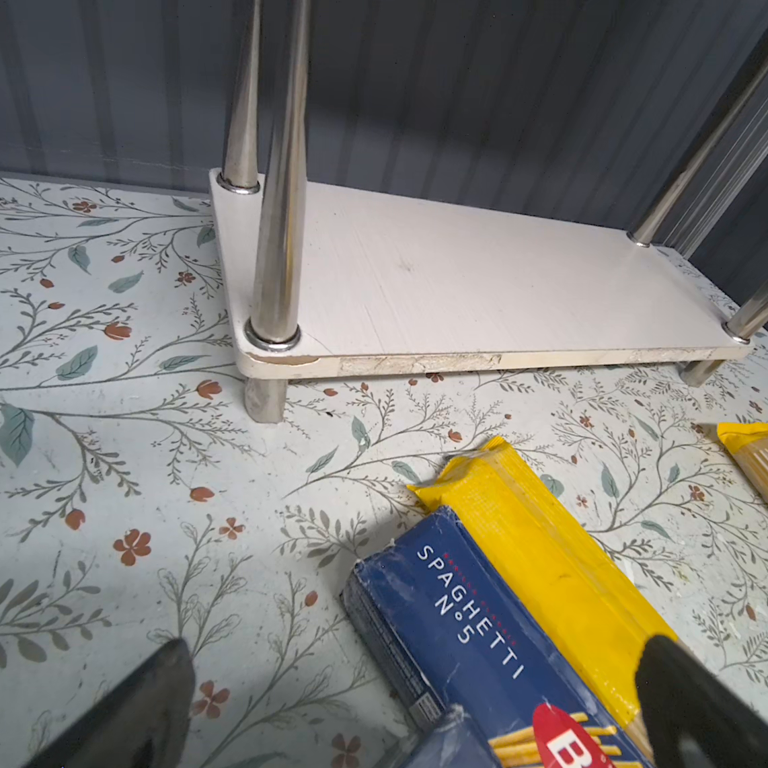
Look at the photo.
- Before grasping the spaghetti box @ (452, 637), should you move the gripper right?
Options: No | Yes
- Yes
- What's the forward offset of the spaghetti box @ (452, 637) from the fingertips along the tool axis?
Options: 6.2 inches | 3.0 inches | 1.5 inches
- 3.0 inches
